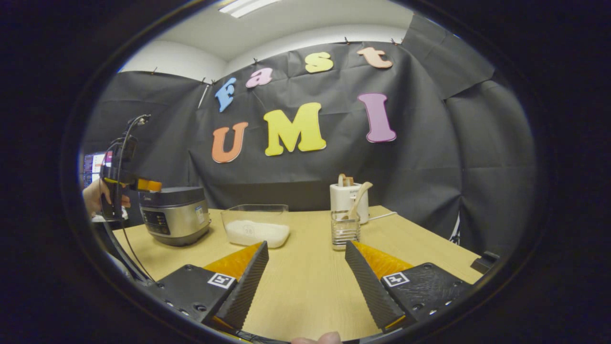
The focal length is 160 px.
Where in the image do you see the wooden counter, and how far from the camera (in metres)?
(305,282), 0.254 metres

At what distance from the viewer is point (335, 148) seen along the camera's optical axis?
28.82 inches

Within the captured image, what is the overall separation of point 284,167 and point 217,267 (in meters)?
0.764

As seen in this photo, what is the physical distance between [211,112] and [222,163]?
584 millimetres

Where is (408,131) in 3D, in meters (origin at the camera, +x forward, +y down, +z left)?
(0.621, -0.316, -0.538)

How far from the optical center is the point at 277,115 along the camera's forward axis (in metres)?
0.830

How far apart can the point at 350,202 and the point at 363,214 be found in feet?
0.247

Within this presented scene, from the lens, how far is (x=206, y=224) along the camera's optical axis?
18.92 inches

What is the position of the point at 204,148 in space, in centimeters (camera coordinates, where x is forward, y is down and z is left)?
(101.2, -33.2, 76.2)

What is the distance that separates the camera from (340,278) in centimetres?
25.5

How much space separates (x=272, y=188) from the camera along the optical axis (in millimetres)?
854

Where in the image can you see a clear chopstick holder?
[344, 230]

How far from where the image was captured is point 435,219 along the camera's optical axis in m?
0.560

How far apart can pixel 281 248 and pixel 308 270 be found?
14.2cm

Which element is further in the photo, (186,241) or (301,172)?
(301,172)

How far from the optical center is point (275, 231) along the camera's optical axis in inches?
17.08

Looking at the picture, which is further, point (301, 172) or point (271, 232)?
point (301, 172)

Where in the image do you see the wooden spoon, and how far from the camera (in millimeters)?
(358, 198), 452 millimeters

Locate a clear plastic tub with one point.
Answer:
(255, 226)

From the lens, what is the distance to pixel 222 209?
97.9cm
